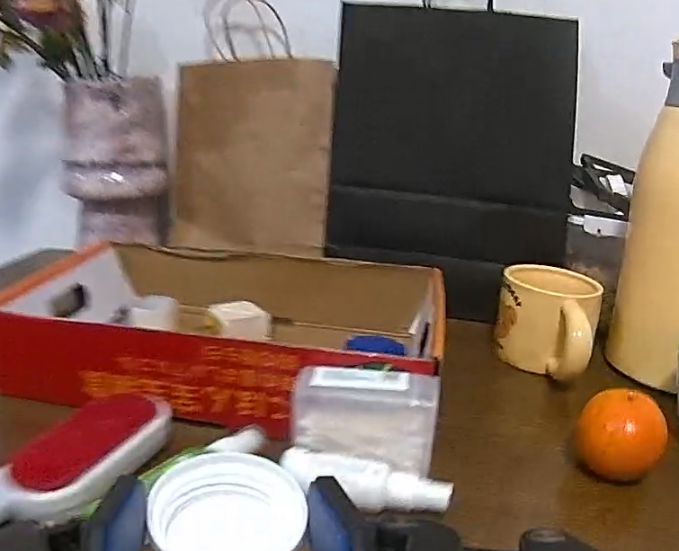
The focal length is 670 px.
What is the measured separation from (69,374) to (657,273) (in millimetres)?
489

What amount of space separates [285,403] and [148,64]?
581 mm

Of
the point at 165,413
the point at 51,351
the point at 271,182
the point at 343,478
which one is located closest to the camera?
the point at 343,478

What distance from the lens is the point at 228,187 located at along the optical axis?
0.775 metres

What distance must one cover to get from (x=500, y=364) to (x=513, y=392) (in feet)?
0.199

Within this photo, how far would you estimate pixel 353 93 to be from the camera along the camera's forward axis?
0.684m

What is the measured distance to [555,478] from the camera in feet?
1.345

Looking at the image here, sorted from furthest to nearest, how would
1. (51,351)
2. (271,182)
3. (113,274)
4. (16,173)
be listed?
(16,173) → (271,182) → (113,274) → (51,351)

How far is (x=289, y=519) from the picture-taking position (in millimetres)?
130

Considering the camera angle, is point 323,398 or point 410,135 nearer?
point 323,398

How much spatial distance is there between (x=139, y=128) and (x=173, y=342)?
1.359ft

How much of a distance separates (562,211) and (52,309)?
49.6 centimetres

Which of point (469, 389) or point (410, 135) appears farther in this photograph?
point (410, 135)

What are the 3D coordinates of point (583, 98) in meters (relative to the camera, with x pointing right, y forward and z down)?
(0.289, 0.731, -0.208)

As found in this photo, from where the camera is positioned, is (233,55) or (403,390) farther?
(233,55)

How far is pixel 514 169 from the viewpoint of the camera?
2.172ft

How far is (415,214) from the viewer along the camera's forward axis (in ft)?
2.283

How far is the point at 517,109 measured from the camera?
64.8cm

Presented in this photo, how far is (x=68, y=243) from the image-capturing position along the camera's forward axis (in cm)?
92.1

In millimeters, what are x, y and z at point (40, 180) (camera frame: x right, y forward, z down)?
(-430, 903, -146)

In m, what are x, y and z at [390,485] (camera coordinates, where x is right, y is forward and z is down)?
(0.030, 0.357, 0.115)

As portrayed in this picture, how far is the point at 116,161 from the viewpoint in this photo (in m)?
0.744

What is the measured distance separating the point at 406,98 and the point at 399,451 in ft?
1.351
